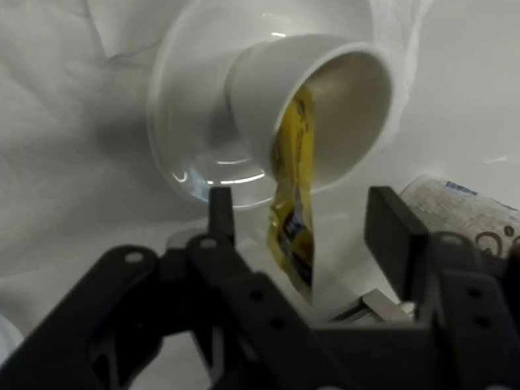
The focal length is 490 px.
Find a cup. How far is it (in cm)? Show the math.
Pixel: (342, 85)
Endpoints: (226, 80), (384, 129)
Span in pixels = sqrt((384 - 226)**2 + (129 - 80)**2) = 165 px
Physical span ~ 6.9 cm
Depth = focal length * physical span / span in pixels = 490 * 6.9 / 165 = 20.5 cm
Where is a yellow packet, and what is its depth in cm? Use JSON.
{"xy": [289, 231], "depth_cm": 14.7}
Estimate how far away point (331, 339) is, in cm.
9.2
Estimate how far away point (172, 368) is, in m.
0.300
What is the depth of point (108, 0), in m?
0.169
